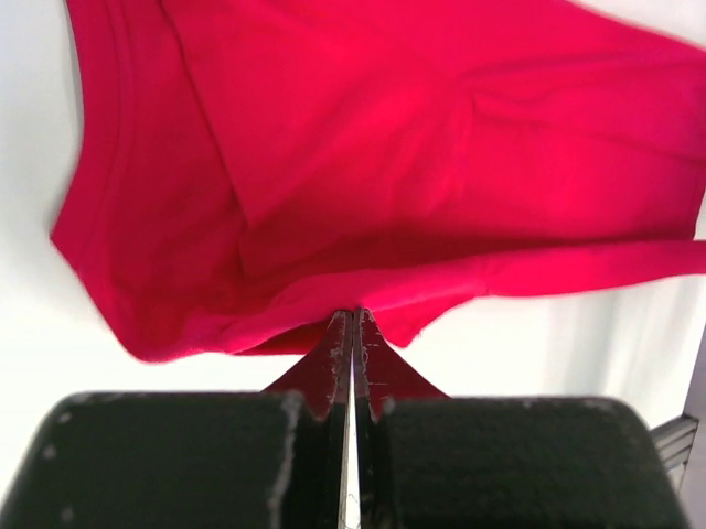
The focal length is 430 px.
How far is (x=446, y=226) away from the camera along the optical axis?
30.5 centimetres

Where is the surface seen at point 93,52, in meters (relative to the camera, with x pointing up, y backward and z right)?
(0.092, -0.187, -0.114)

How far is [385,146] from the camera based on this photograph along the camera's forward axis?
27.2 cm

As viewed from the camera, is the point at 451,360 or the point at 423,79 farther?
the point at 451,360

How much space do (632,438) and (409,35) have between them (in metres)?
0.278

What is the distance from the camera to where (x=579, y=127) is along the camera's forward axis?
0.343 m

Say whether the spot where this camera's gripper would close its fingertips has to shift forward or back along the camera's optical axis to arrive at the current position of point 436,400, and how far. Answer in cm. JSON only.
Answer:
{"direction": "back", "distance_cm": 11.5}

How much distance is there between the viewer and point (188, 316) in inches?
9.20

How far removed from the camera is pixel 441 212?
299 millimetres

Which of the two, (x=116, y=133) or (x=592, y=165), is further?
(x=592, y=165)

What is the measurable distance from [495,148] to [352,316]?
226mm

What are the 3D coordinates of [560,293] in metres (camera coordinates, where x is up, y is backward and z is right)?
(-0.028, -0.399, 0.194)

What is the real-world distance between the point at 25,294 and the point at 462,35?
292 millimetres

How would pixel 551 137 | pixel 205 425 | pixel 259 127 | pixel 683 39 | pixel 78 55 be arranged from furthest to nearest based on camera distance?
pixel 683 39 > pixel 551 137 > pixel 259 127 > pixel 78 55 > pixel 205 425

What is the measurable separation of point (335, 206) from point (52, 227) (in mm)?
146

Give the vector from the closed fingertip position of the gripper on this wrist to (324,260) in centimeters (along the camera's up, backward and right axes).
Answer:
(1.9, -11.1, -1.6)

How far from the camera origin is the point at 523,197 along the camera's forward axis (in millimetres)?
330

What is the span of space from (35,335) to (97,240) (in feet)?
0.177

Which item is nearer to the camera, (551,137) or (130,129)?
(130,129)

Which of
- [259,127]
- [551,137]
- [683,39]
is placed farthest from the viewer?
[683,39]

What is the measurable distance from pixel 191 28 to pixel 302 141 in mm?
77

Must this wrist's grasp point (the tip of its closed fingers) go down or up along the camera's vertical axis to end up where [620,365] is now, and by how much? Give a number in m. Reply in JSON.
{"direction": "down", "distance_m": 0.104}

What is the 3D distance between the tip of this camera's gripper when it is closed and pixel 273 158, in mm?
127

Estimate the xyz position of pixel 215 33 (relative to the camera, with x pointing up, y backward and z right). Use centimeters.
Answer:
(11.2, -21.0, -6.7)

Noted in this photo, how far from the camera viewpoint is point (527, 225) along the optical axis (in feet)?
1.115

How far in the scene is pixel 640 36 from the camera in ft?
1.171

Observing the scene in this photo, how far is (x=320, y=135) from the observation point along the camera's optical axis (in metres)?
0.251
